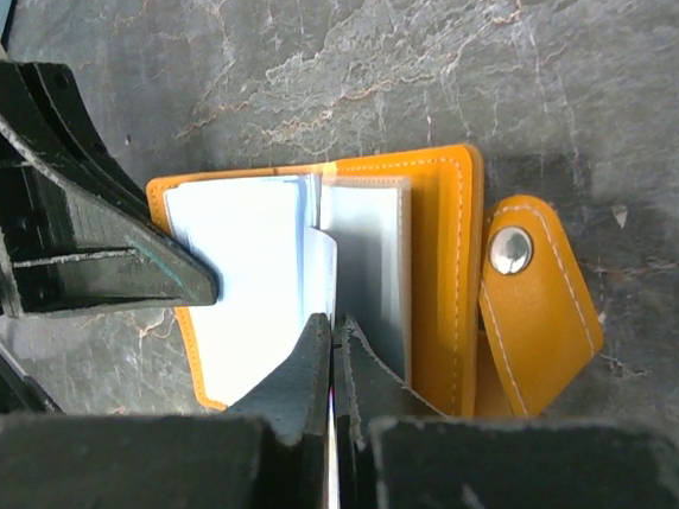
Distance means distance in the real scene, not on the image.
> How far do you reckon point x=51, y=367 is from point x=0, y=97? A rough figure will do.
0.28 metres
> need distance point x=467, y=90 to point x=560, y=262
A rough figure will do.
0.06 metres
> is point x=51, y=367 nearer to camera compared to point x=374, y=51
no
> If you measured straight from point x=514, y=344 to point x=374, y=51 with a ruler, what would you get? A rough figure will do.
0.10 metres
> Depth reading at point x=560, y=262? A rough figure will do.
0.11 metres
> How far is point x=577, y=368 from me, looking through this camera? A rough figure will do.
0.11 metres
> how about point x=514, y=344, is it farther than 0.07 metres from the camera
yes
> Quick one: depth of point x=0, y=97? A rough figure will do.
0.19 metres
